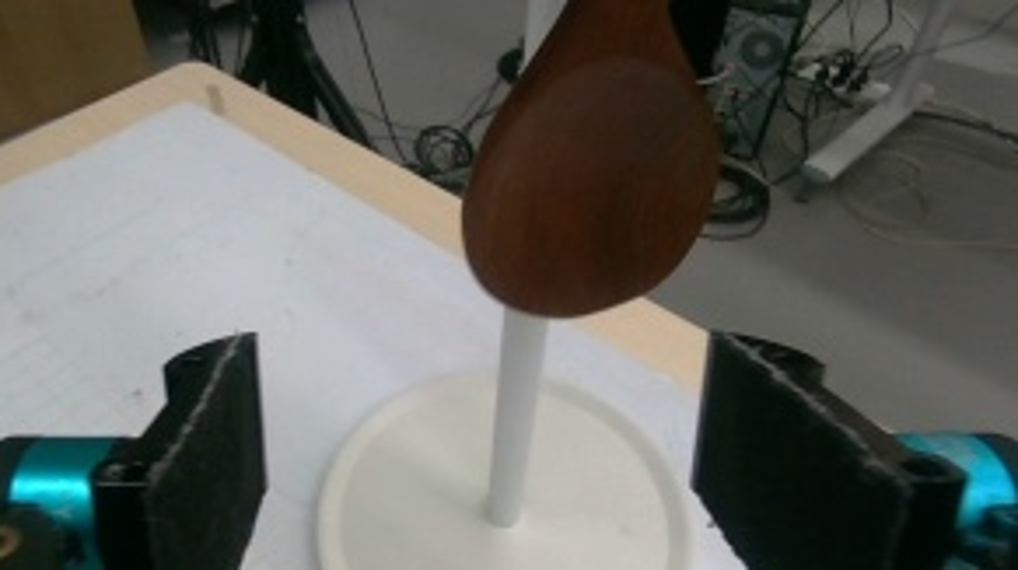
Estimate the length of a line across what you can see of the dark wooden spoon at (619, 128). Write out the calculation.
Physical size ~ 9.2 cm
Endpoints: (528, 311), (671, 27)
Size in the image = sqrt((671 - 528)**2 + (311 - 27)**2) = 318 px
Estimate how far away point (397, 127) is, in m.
1.921
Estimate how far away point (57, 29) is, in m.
1.872
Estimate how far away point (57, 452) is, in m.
0.077
